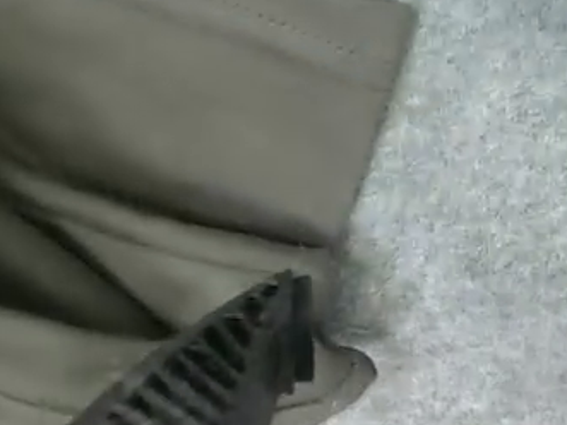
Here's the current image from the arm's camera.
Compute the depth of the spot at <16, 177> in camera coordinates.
About 18.2 cm
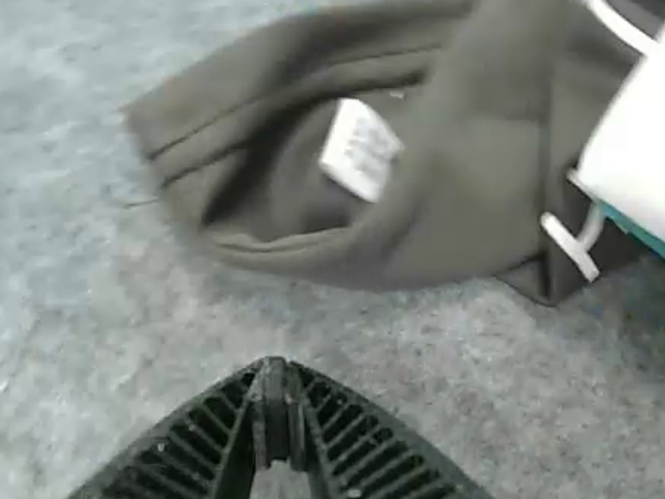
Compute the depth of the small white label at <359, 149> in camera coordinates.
About 12.5 cm
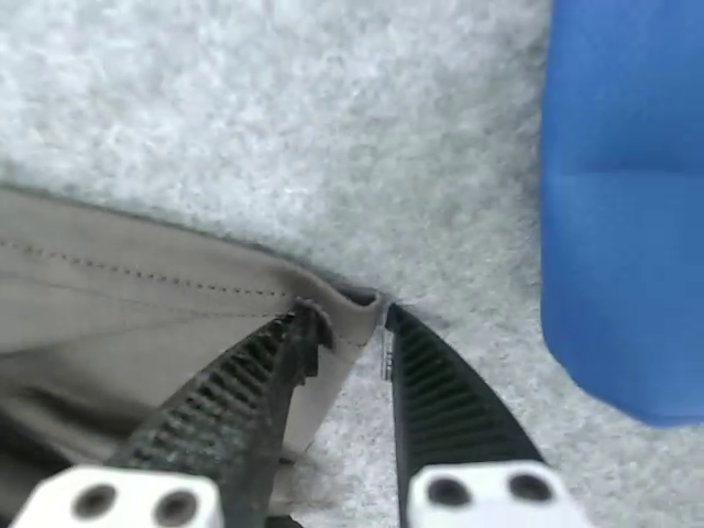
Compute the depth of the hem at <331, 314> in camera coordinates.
About 11.6 cm
